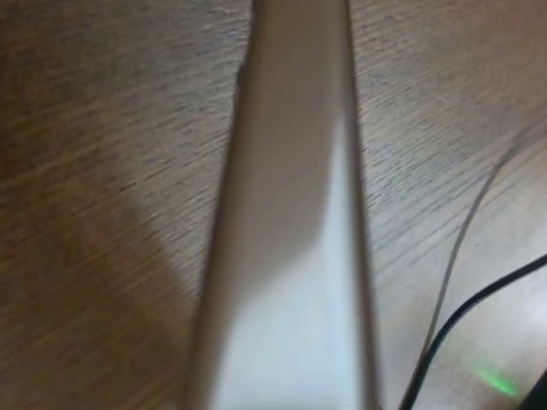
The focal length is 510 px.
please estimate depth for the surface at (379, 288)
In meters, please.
That's 0.200 m.
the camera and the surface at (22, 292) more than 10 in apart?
no
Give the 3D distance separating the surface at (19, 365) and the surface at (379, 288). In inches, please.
5.1 in
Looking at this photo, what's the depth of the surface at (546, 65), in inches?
Looks like 9.0 in.
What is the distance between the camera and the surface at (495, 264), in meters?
0.279 m from the camera.
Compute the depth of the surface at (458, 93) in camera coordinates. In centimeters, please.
18.7 cm or so.
